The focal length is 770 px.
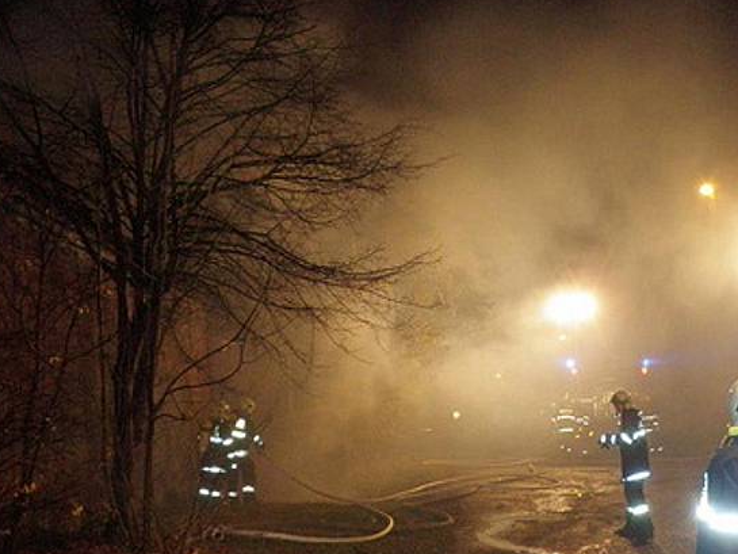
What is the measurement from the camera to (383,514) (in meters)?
8.75

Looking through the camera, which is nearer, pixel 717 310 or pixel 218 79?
pixel 218 79

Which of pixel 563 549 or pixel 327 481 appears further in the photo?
pixel 327 481

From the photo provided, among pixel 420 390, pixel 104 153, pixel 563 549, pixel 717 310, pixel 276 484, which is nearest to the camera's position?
pixel 104 153

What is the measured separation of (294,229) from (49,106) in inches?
116

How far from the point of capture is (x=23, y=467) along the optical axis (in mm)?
6289

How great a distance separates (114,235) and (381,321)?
8977 millimetres

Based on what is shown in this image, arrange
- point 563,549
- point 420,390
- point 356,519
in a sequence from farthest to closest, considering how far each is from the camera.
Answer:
1. point 420,390
2. point 356,519
3. point 563,549

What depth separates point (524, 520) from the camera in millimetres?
8939

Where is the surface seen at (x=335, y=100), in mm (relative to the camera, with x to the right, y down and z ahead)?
(-296, -1574, 7050)

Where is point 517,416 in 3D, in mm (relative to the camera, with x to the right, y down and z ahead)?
(4853, 4542, 24586)

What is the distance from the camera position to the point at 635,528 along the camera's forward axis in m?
7.57

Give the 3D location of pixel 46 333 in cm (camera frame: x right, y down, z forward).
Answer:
(-271, 49, 663)

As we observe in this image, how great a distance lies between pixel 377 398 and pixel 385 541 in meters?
8.68

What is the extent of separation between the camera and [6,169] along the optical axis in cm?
617

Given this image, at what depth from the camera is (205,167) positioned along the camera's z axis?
22.2 feet

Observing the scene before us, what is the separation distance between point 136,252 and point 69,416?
1850mm

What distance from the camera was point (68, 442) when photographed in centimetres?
712

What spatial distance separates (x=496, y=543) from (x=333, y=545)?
1.71m

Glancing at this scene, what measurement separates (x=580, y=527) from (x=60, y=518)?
5377 millimetres

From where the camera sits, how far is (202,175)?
6.50m

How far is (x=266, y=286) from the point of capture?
264 inches

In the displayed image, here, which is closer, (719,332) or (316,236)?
(316,236)
